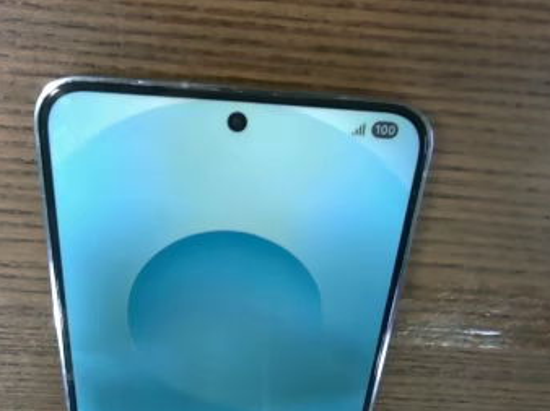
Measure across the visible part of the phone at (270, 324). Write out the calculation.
True size ≈ 7.1 cm
Opposite edges: (56, 324), (389, 324)
Size in the image = 389 - 56 = 333 px
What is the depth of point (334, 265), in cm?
10.6
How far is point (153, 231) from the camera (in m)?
0.102
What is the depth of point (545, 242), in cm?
11.6
